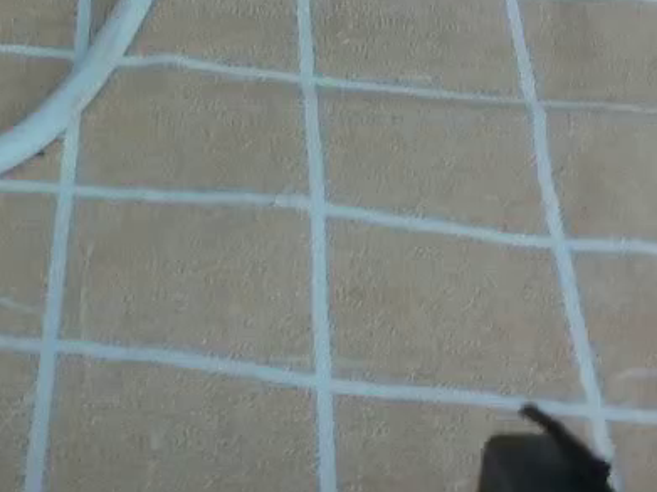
camera distance: pixel (x=227, y=52) less than pixel (x=9, y=385)?

no

What's the range from the camera to pixel (x=461, y=224) (inches)? Just the number.

12.3

Give me the depth of pixel (x=0, y=271). Measure in inches. Just the number.

10.7

What is the distance between the camera and pixel (x=26, y=81) (inches)? Just the number.

12.2

Along the viewing direction, how far away is pixel (x=242, y=413) (inches)? Just the number.

10.5

